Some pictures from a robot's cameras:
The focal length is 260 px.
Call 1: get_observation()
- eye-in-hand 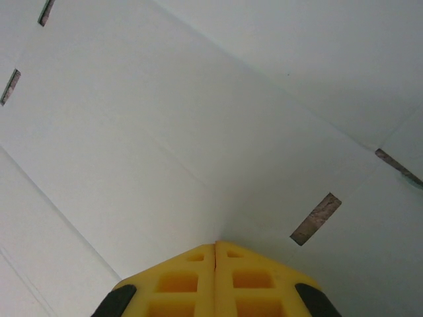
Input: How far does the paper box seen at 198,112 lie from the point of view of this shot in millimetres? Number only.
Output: 98
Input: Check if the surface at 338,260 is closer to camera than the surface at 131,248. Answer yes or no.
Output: yes
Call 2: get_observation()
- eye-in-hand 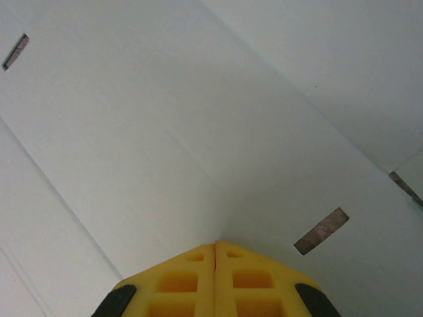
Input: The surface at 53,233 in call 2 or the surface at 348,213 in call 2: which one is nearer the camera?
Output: surface at 348,213 in call 2
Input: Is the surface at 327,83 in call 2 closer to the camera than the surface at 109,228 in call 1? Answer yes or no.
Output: yes
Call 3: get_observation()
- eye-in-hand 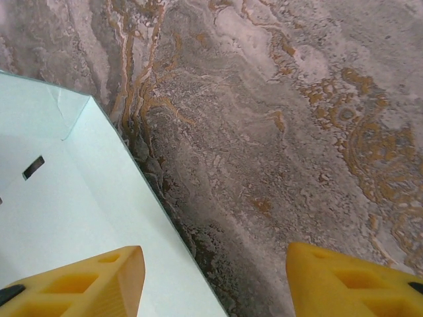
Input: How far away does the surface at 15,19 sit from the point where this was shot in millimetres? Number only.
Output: 151
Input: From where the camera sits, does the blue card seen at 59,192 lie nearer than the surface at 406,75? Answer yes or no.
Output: no
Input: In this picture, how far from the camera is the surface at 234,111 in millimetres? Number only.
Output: 120
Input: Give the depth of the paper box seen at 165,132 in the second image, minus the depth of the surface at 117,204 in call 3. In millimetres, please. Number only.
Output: -33
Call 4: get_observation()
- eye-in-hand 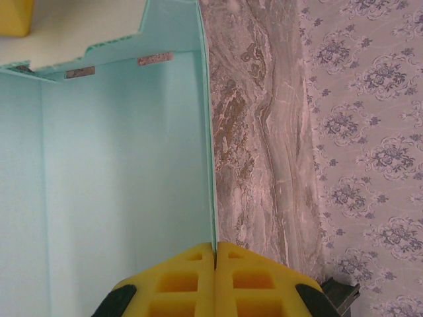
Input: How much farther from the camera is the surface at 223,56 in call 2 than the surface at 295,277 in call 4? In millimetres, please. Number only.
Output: 29
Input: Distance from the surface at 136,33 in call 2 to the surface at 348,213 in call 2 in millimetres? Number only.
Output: 105
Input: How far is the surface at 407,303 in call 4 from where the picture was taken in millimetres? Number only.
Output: 367
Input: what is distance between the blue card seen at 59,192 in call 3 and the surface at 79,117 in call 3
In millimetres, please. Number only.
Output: 46
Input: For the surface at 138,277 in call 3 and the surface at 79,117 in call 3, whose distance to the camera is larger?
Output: surface at 79,117 in call 3
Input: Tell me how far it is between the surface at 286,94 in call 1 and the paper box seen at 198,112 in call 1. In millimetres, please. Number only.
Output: 33
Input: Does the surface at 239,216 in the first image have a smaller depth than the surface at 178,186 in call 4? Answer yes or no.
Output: yes
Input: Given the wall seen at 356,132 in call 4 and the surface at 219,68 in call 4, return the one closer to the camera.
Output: surface at 219,68 in call 4
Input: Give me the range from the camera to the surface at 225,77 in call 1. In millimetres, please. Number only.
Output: 95
